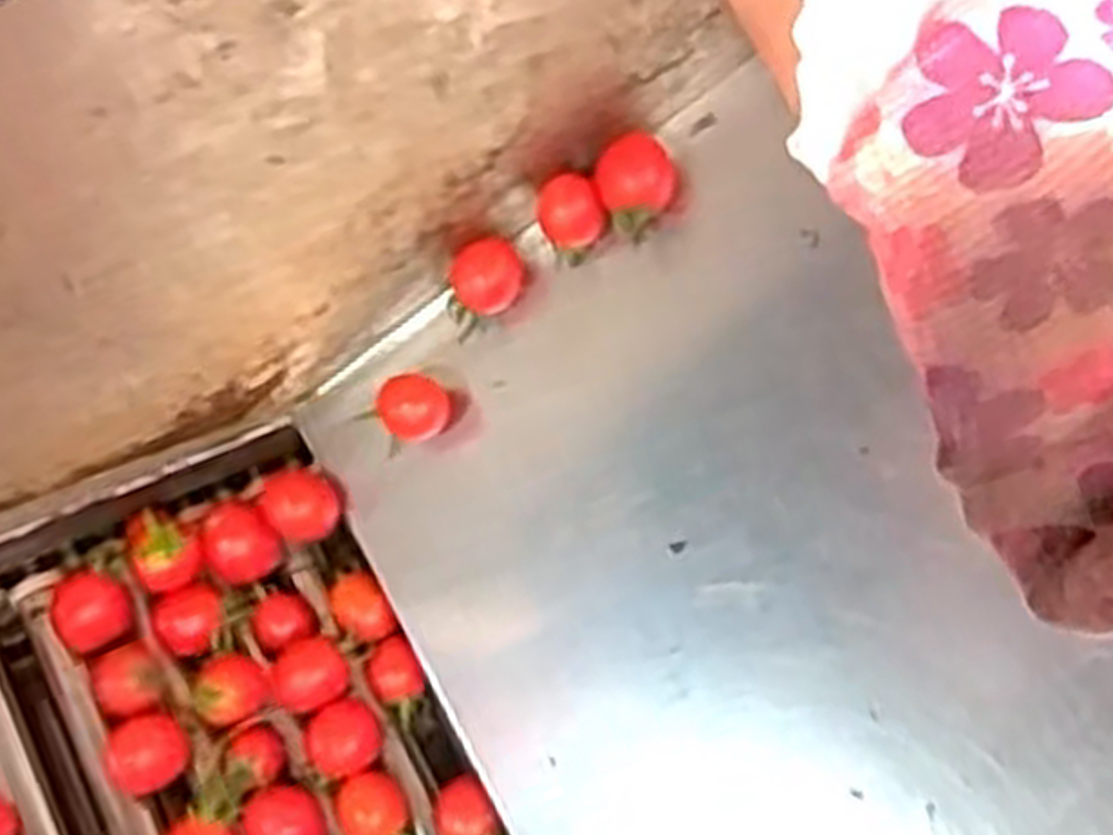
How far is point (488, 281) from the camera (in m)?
0.55
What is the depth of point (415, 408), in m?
0.54
